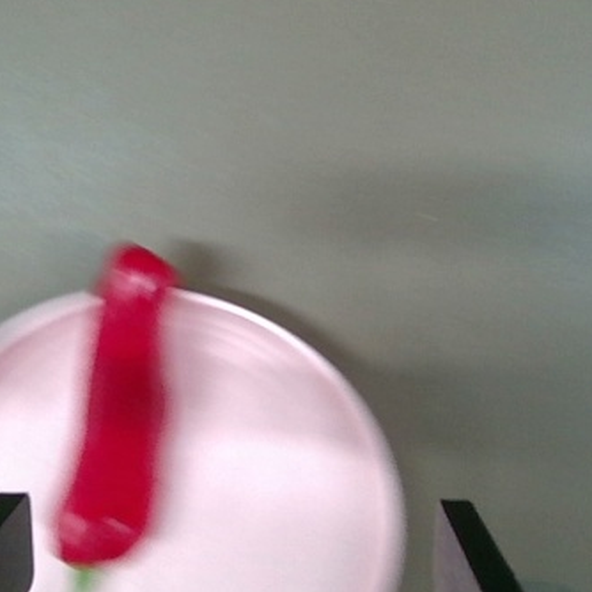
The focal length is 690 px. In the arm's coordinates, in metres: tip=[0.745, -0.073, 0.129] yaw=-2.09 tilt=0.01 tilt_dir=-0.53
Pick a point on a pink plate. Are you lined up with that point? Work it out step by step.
Pink plate: pixel (256, 591)
Spot straight below the gripper: (254, 403)
Offset right in the image ≈ -0.002 m
Offset up in the image ≈ -0.084 m
Image right, in the arm's axes = (cos(yaw), sin(yaw)) = (cos(-2.09), sin(-2.09)) = (-0.496, -0.868)
Image up, in the arm's axes = (-sin(yaw), cos(yaw)) = (0.868, -0.496)
Move = offset right * image right + offset up * image up = -0.002 * (-0.496, -0.868) + (-0.084) * (0.868, -0.496) = (-0.072, 0.043) m
Target = tip + move = (0.745, -0.073) + (-0.072, 0.043) = (0.673, -0.030) m
Distance to move = sqrt((-0.072)^2 + 0.043^2) = 0.084 m
Lined up (within 0.02 m)? 0.084 >= 0.02, so no
